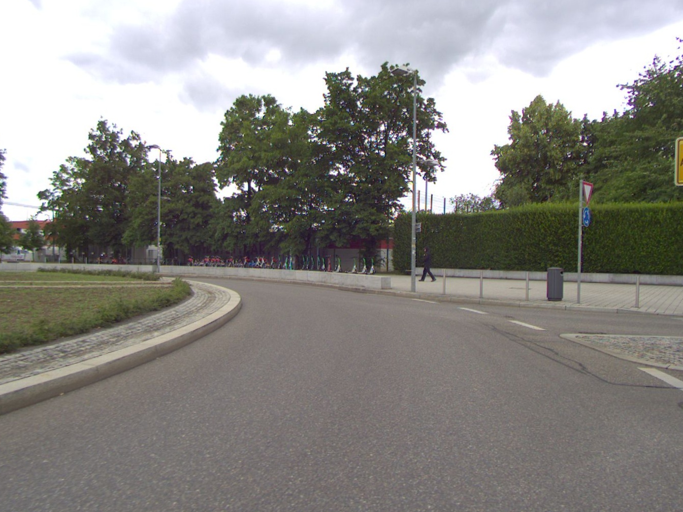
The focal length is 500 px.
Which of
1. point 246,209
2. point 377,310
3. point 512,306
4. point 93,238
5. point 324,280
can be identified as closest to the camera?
point 377,310

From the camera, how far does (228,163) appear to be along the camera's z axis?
38.6 meters

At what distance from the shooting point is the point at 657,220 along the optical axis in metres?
26.0

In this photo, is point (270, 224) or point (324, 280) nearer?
point (324, 280)

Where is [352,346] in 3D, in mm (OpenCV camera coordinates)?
(146, 1310, 7547)

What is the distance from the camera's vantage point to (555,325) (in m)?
11.3

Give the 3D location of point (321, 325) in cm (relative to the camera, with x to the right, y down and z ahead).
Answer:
(-40, 127, 948)

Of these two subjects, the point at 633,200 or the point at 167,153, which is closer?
the point at 633,200

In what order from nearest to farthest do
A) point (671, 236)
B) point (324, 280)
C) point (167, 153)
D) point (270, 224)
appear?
point (324, 280), point (671, 236), point (270, 224), point (167, 153)

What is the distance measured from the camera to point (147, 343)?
6.32 metres

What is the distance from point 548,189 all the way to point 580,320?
31495 millimetres

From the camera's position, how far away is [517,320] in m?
11.7

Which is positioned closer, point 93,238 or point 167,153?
point 167,153

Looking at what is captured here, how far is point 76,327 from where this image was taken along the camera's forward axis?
7.06 meters

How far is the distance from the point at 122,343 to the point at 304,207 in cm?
3165

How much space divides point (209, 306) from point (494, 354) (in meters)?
5.58

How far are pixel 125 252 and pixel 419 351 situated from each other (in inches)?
2343

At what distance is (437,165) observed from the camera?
36350mm

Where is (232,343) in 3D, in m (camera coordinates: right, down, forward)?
(-1.64, 1.26, 7.35)

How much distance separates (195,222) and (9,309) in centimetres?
4057

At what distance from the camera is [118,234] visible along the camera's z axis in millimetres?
56462

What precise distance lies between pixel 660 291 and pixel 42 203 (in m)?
65.7

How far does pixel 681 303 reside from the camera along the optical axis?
16080mm
